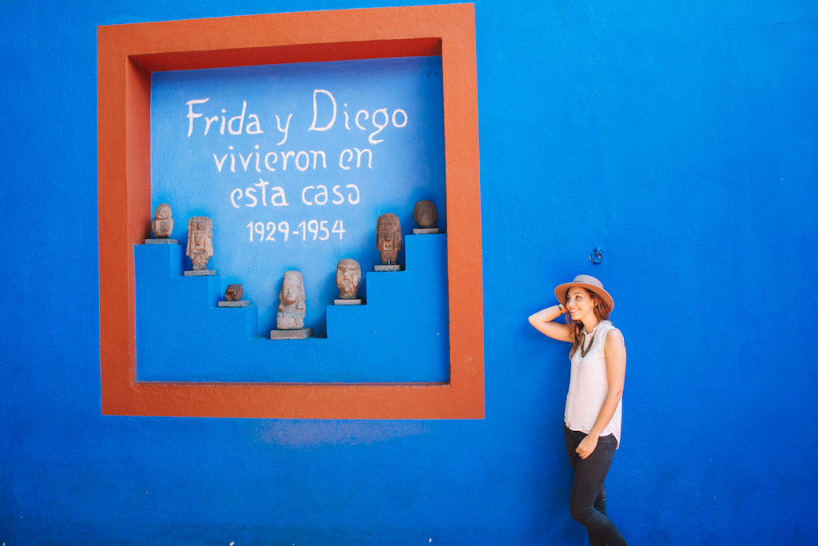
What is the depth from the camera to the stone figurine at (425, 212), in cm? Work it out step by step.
Edge pixels: (425, 199), (425, 228)
Actual size across the line of sight ~ 19.6 cm
Size in pixels = 228 - 199 = 29 px
Focal length ~ 440 px
Distance from the camera = focal length * actual size / size in pixels = 440 * 19.6 / 29 = 297.4 cm
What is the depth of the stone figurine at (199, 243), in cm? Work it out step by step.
Edge pixels: (200, 216), (199, 270)
Actual size across the line of sight ~ 38.9 cm
Size in pixels = sqrt((200 - 199)**2 + (270 - 216)**2) = 54 px
Distance from the camera = focal length * actual size / size in pixels = 440 * 38.9 / 54 = 317.0 cm
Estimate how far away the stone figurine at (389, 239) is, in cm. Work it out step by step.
Edge pixels: (389, 213), (388, 265)
Actual size across the line of sight ~ 35.3 cm
Size in pixels = sqrt((389 - 388)**2 + (265 - 213)**2) = 52 px
Distance from the camera = focal length * actual size / size in pixels = 440 * 35.3 / 52 = 298.7 cm
